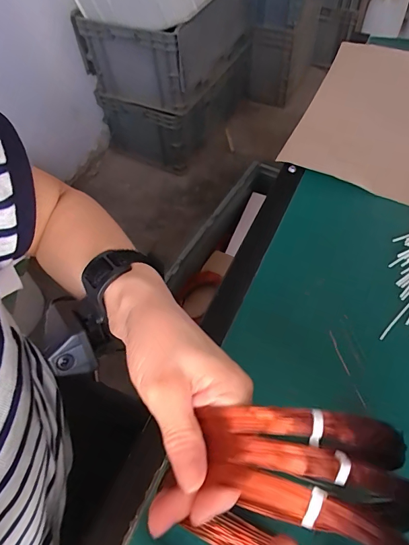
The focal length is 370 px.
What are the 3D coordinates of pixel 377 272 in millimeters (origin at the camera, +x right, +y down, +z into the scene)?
(179, 0, 387)

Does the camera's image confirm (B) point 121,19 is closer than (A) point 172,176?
Yes

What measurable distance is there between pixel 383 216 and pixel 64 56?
1.426 metres

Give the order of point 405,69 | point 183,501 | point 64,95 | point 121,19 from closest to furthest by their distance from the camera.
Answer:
point 183,501
point 405,69
point 121,19
point 64,95

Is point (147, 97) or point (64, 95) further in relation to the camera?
point (64, 95)

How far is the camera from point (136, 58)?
1.262 meters

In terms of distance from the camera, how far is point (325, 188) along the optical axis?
0.455 metres

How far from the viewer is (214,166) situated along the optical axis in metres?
1.630

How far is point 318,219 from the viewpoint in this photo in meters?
0.423

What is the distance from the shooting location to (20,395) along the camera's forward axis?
0.238 m

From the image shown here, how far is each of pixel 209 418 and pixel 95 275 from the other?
0.126 m

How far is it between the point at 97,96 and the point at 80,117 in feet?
0.462

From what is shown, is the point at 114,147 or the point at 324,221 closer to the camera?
the point at 324,221

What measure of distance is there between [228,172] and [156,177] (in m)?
0.342

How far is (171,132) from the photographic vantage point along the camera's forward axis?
142.3cm

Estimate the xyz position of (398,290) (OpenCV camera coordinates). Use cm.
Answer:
(19.3, 1.8, 37.3)

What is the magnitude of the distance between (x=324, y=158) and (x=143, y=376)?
1.256 ft

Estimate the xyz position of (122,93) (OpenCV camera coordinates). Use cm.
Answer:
(-30.9, -67.7, 141.4)

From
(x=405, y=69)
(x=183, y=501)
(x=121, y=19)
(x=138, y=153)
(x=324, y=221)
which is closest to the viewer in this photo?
(x=183, y=501)

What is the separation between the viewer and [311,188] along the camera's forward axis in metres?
0.453

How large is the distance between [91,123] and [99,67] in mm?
284

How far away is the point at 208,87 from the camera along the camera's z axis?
145.2 cm

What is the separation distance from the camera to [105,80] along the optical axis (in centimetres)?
141.2
